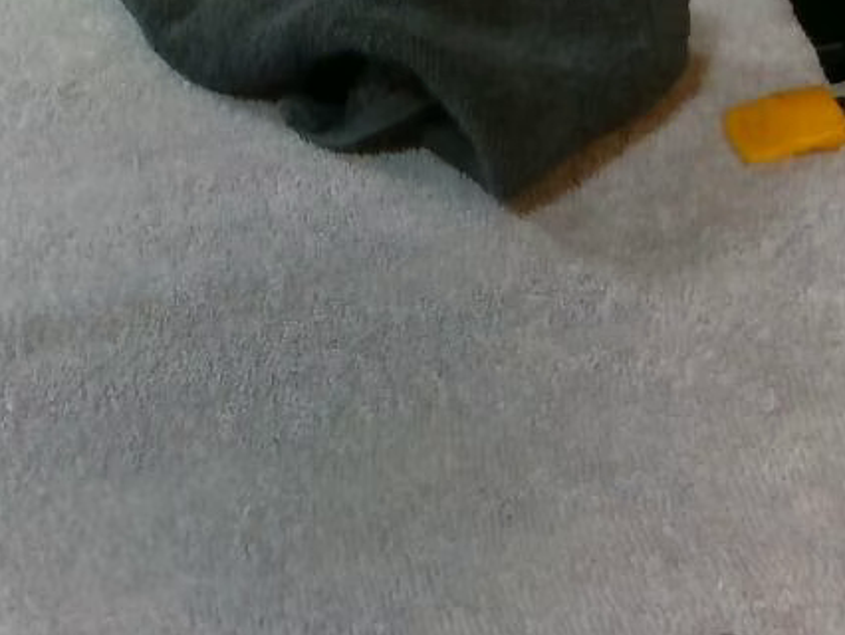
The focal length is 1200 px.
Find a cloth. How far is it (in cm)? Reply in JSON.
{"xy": [496, 70], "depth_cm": 38.1}
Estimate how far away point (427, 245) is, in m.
0.393
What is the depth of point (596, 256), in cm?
37.6
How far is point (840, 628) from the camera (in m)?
0.291
